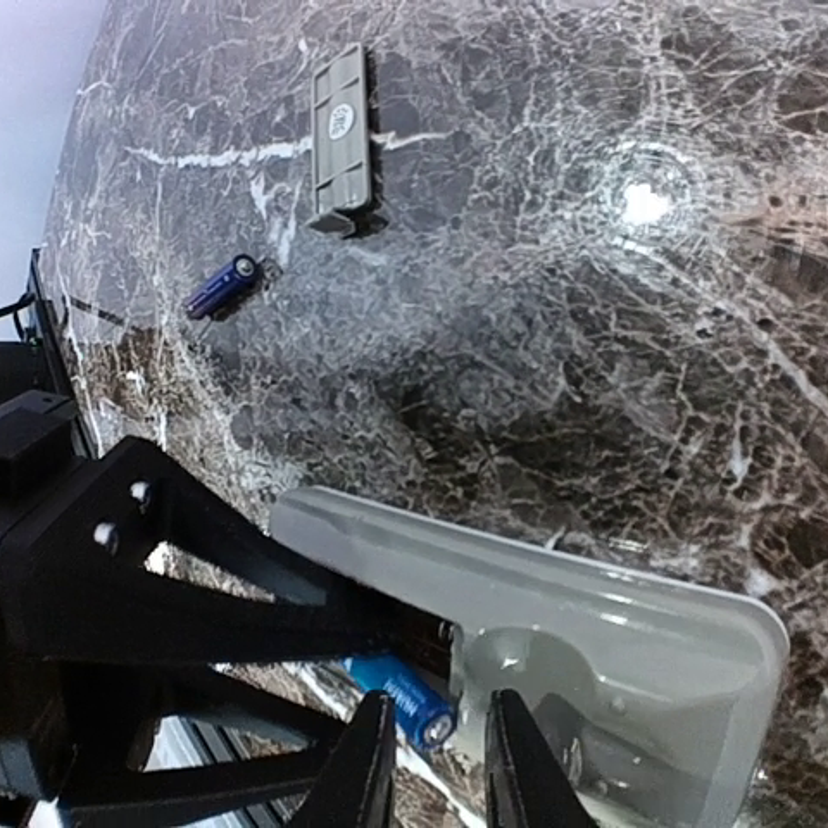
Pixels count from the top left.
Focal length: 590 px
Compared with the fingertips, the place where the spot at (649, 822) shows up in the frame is lower.
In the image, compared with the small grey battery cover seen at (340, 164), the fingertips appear lower.
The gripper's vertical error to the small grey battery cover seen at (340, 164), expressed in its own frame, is 0.084 m up.
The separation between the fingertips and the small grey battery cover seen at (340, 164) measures 0.141 m.
